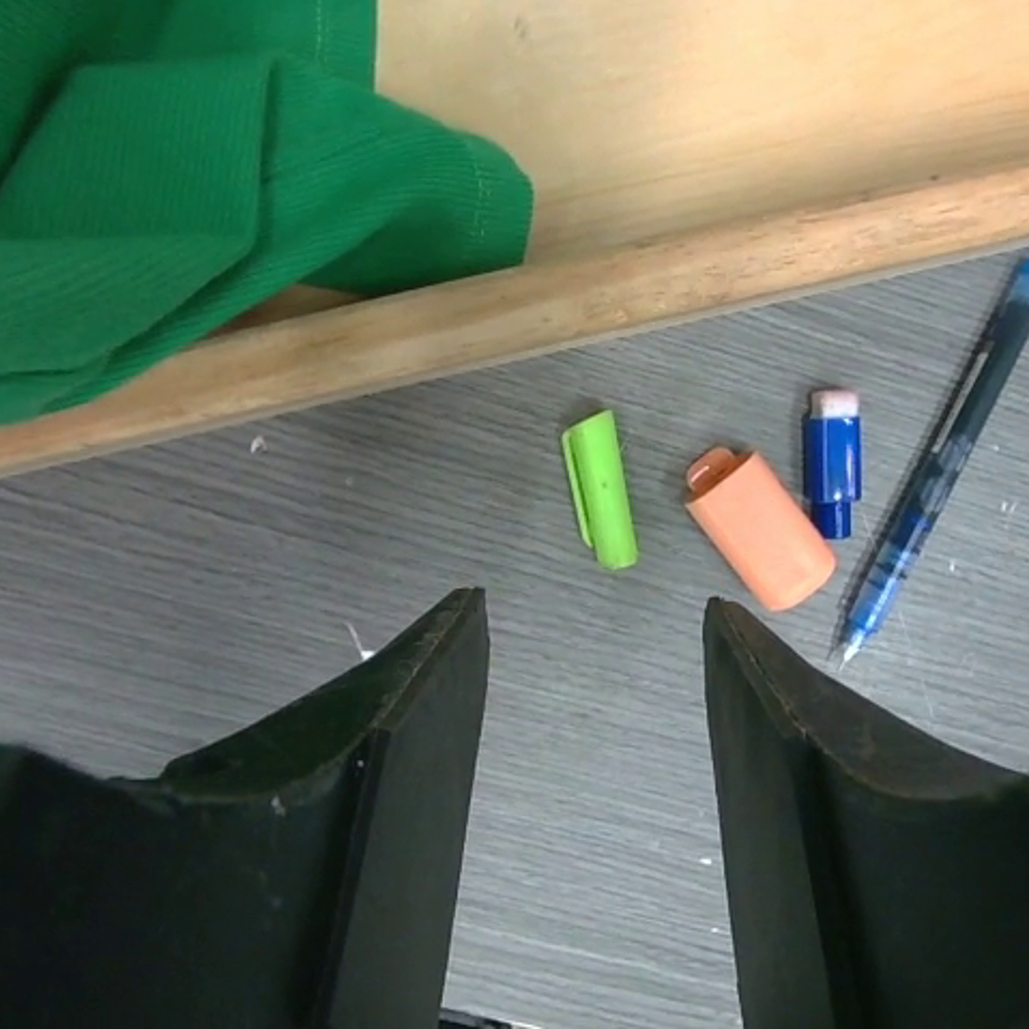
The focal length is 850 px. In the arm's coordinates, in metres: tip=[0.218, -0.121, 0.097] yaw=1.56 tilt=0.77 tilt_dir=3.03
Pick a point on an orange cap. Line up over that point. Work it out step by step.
Orange cap: pixel (740, 501)
Going straight down, the gripper lands at: (567, 540)
Gap right in the picture ≈ 0.044 m
Gap up in the picture ≈ 0.013 m
Picture right, in the arm's axes = (cos(yaw), sin(yaw)) = (cos(1.56), sin(1.56)) = (0.011, 1.000)
Picture up, in the arm's axes = (-sin(yaw), cos(yaw)) = (-1.000, 0.011)
Move = gap right × picture right + gap up × picture up = 0.044 × (0.011, 1.000) + 0.013 × (-1.000, 0.011) = (-0.013, 0.044) m
New position = tip + move = (0.218, -0.121) + (-0.013, 0.044) = (0.205, -0.077) m
Length of the move = √((-0.013)² + 0.044²) = 0.046 m
Lined up already (within 0.02 m)? 0.046 ≥ 0.02, so no
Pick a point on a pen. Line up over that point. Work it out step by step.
Pen: pixel (1006, 331)
Going straight down, the gripper lands at: (567, 540)
Gap right in the picture ≈ 0.117 m
Gap up in the picture ≈ 0.058 m
Picture right, in the arm's axes = (cos(yaw), sin(yaw)) = (cos(1.56), sin(1.56)) = (0.011, 1.000)
Picture up, in the arm's axes = (-sin(yaw), cos(yaw)) = (-1.000, 0.011)
Move = gap right × picture right + gap up × picture up = 0.117 × (0.011, 1.000) + 0.058 × (-1.000, 0.011) = (-0.057, 0.118) m
New position = tip + move = (0.218, -0.121) + (-0.057, 0.118) = (0.161, -0.003) m
Length of the move = √((-0.057)² + 0.118²) = 0.131 m
Lined up already (within 0.02 m)? 0.131 ≥ 0.02, so no
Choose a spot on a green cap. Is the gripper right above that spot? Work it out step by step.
Green cap: pixel (591, 447)
Going straight down, the gripper lands at: (567, 540)
Gap right in the picture ≈ 0.006 m
Gap up in the picture ≈ 0.026 m
Picture right, in the arm's axes = (cos(yaw), sin(yaw)) = (cos(1.56), sin(1.56)) = (0.011, 1.000)
Picture up, in the arm's axes = (-sin(yaw), cos(yaw)) = (-1.000, 0.011)
Move = gap right × picture right + gap up × picture up = 0.006 × (0.011, 1.000) + 0.026 × (-1.000, 0.011) = (-0.026, 0.006) m
New position = tip + move = (0.218, -0.121) + (-0.026, 0.006) = (0.192, -0.115) m
Length of the move = √((-0.026)² + 0.006²) = 0.027 m
Lined up (within 0.02 m)? 0.027 ≥ 0.02, so no
